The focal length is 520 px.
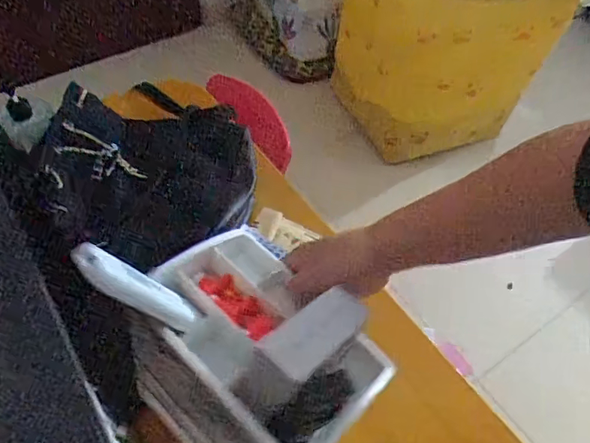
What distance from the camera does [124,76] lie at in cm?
183.3

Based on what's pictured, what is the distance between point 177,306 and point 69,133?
0.448m

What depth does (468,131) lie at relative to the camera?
1.598 m

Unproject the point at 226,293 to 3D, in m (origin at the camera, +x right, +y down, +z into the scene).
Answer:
(-0.062, 0.065, 0.471)

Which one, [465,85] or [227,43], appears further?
[227,43]

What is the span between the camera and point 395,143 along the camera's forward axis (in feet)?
5.095

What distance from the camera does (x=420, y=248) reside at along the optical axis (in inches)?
17.36

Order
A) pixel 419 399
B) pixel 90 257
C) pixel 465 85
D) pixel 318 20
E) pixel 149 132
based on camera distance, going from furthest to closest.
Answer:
1. pixel 318 20
2. pixel 465 85
3. pixel 149 132
4. pixel 419 399
5. pixel 90 257

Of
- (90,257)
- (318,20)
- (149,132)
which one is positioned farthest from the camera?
(318,20)

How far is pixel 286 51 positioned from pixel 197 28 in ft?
1.073

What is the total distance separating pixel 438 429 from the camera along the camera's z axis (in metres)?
0.622

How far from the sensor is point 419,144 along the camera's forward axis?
61.35 inches

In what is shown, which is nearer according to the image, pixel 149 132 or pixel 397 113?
pixel 149 132

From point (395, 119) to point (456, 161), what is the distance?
0.339 m

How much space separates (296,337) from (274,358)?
1.10 inches

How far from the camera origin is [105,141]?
0.771 m

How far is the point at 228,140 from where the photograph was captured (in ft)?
2.708

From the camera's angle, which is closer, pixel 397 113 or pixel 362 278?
pixel 362 278

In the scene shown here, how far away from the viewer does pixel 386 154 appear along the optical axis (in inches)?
62.96

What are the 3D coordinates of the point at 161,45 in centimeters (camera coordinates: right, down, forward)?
(-47.3, -62.2, 182.9)

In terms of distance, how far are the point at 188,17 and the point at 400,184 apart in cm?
92.1

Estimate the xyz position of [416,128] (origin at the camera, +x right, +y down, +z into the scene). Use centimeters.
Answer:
(35.3, -27.0, 150.9)

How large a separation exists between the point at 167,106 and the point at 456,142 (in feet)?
3.316
